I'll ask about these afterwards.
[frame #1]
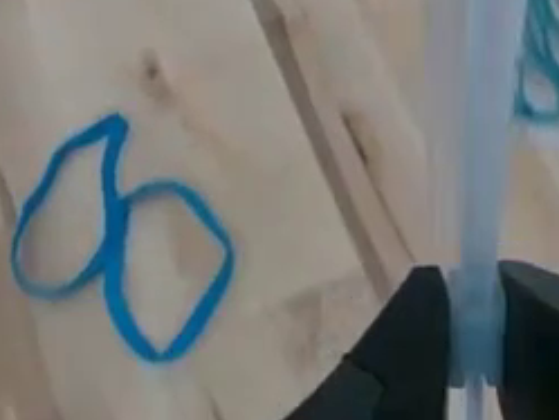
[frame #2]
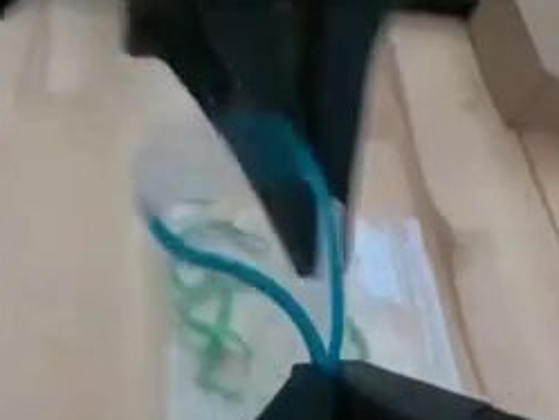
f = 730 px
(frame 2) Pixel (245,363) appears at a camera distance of 35.8 cm.
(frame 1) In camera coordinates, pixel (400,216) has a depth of 28.8 cm.
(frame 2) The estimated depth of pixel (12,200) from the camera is 37.9 cm.
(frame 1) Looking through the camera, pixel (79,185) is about 30.0 cm away.
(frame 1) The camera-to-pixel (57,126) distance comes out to 30.9 cm.
